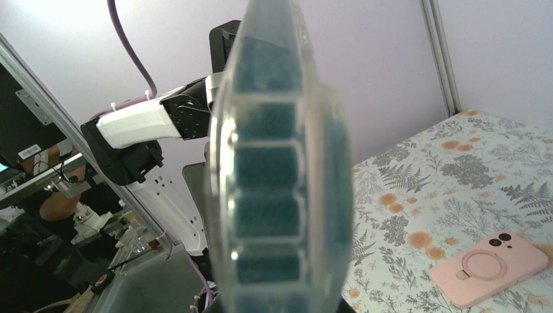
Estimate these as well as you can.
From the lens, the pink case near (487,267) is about 0.427 metres away.
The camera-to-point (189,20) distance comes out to 0.699 metres.
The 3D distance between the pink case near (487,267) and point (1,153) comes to 1.154 metres.
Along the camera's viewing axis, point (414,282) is 0.475 metres out.
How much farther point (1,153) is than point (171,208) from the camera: 0.237 metres.
